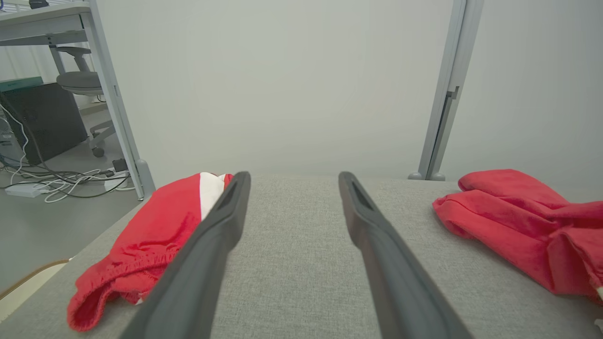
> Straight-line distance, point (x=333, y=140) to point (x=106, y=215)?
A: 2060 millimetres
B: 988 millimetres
B: 988 millimetres
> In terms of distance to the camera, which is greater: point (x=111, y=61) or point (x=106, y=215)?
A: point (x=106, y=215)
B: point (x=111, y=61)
A: point (x=106, y=215)
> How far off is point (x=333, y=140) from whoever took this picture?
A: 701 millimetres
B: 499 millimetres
A: 701 millimetres
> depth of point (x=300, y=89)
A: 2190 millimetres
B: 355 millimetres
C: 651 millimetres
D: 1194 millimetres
C: 651 millimetres
